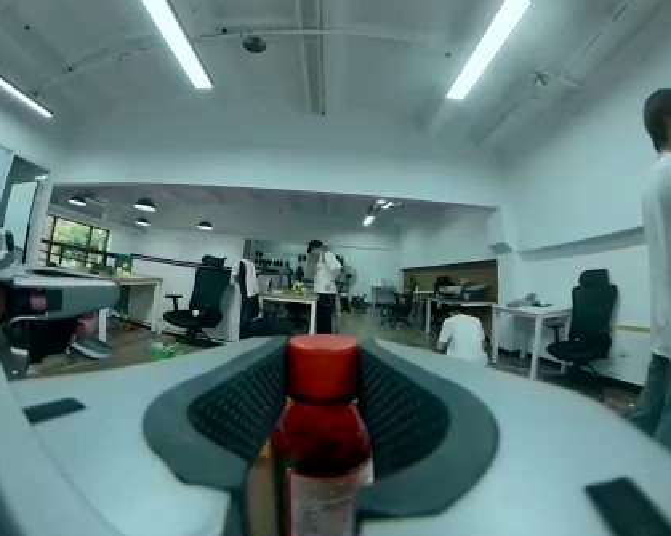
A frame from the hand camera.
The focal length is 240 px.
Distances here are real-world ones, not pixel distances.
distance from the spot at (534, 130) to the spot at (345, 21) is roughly 108.0 in
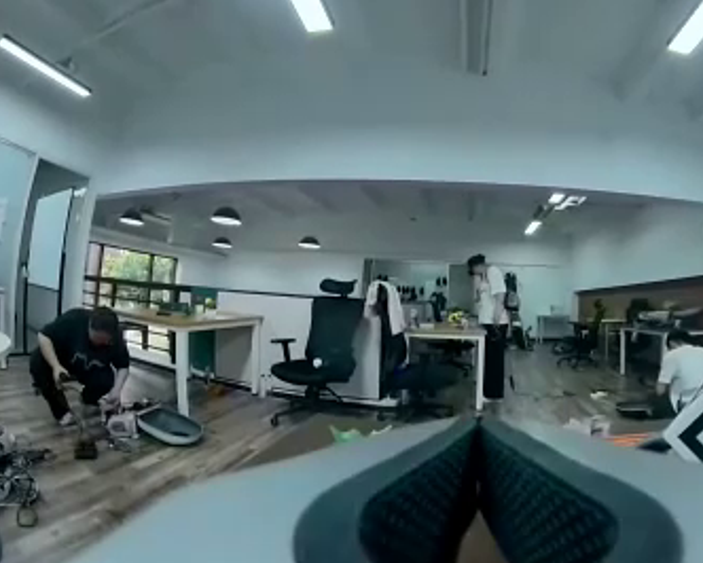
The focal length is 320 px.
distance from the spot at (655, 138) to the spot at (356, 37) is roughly 129.2 in
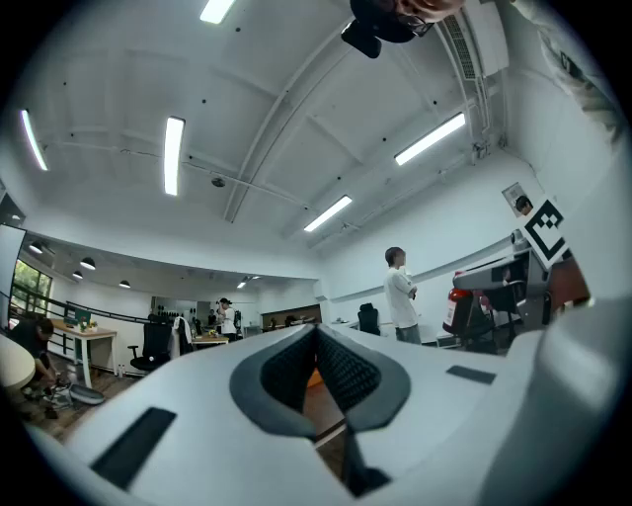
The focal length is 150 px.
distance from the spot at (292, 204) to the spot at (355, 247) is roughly 78.5 in
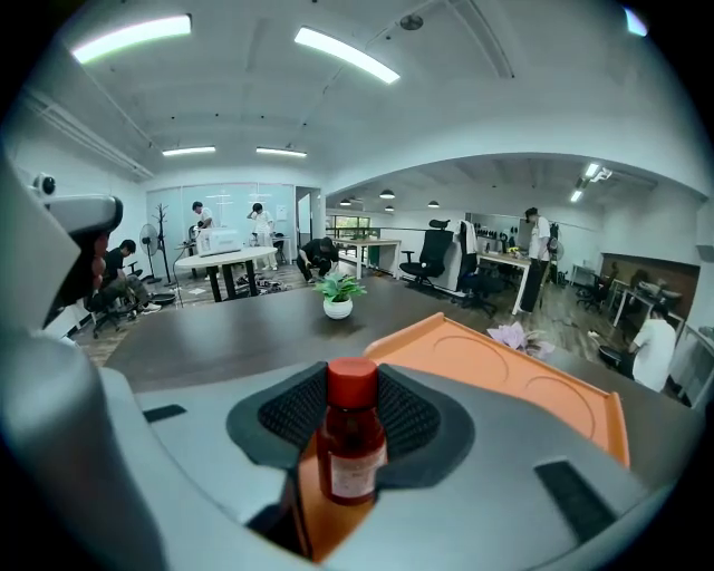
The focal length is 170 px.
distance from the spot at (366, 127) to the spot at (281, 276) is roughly 159.9 in
